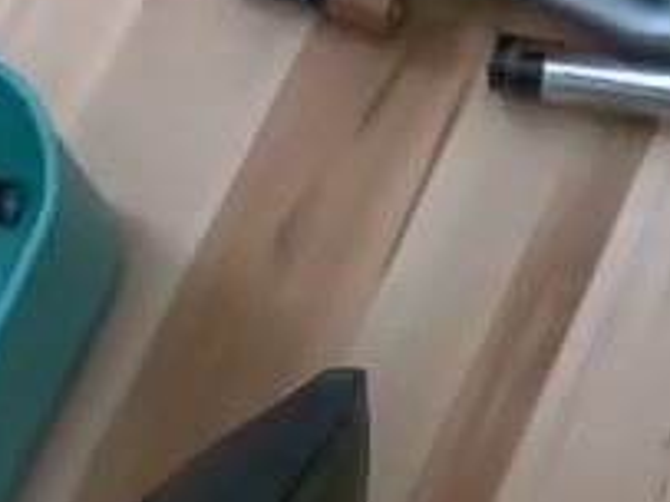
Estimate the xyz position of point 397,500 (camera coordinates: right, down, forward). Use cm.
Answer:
(1.5, 5.6, 24.2)

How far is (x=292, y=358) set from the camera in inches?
9.98

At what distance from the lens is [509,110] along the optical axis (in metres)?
0.26

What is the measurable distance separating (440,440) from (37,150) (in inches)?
4.42

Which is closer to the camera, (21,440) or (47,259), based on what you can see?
(47,259)

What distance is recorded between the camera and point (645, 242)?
0.24 metres

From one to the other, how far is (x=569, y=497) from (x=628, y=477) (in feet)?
0.05

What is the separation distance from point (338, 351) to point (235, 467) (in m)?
0.17

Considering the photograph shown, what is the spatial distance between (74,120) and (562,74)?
0.12 meters

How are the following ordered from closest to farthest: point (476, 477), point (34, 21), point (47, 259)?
point (47, 259), point (476, 477), point (34, 21)

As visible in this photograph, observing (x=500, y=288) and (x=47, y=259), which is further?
(x=500, y=288)

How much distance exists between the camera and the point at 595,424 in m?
0.24

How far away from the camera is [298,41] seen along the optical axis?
10.70 inches

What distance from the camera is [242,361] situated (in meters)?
0.26

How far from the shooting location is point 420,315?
0.25m

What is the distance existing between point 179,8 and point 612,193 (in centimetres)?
12.0

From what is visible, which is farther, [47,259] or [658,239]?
[658,239]

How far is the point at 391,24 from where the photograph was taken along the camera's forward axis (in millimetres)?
266

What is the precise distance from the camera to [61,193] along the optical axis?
213 mm

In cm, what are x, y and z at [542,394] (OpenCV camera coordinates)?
(4.8, 3.3, 24.1)

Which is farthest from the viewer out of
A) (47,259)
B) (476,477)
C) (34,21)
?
(34,21)

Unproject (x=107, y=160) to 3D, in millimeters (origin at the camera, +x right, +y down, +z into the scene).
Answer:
(-55, -23, 274)

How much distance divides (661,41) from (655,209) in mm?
40
